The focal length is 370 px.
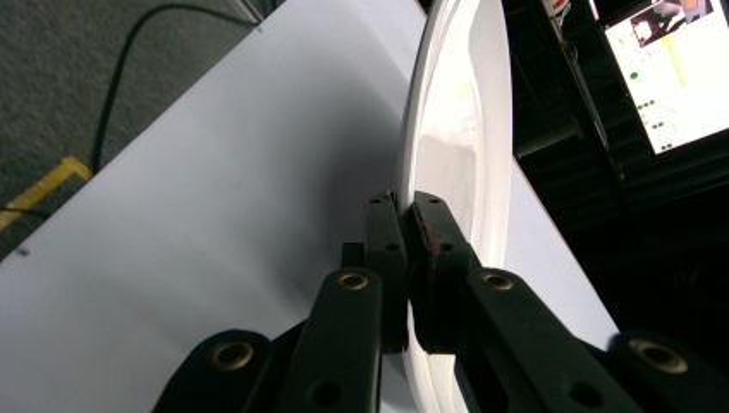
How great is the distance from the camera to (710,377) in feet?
0.17

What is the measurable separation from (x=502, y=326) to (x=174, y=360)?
12.6 cm

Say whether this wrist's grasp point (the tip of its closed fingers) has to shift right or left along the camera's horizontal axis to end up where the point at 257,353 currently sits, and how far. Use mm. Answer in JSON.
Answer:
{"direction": "left", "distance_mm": 26}

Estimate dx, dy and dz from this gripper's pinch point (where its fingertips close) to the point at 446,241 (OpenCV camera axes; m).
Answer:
(0.009, 0.000, -0.029)

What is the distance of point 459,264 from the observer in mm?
80

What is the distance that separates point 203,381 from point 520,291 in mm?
55

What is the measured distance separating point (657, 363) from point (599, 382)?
0.044 ft

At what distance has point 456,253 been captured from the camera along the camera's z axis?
0.08 meters

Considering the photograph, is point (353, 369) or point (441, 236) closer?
point (353, 369)

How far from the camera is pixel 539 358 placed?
5.4 cm

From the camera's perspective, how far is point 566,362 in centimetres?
5.3

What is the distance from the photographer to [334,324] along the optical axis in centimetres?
6.2

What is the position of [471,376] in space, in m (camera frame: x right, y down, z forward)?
(0.021, 0.033, 0.072)

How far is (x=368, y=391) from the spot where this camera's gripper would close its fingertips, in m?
0.07

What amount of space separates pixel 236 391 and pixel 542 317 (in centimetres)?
4.9

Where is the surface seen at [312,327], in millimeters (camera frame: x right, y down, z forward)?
(-9, 20, 61)

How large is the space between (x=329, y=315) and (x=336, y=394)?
0.59 inches

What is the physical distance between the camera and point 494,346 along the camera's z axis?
0.06 meters

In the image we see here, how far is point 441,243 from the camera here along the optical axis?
8.4cm

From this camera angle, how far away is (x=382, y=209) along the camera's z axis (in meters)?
0.12

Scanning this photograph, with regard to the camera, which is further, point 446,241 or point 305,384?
point 446,241

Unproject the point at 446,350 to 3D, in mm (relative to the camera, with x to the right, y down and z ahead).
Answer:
(18, 32, 84)

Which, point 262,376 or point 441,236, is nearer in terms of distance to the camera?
point 262,376
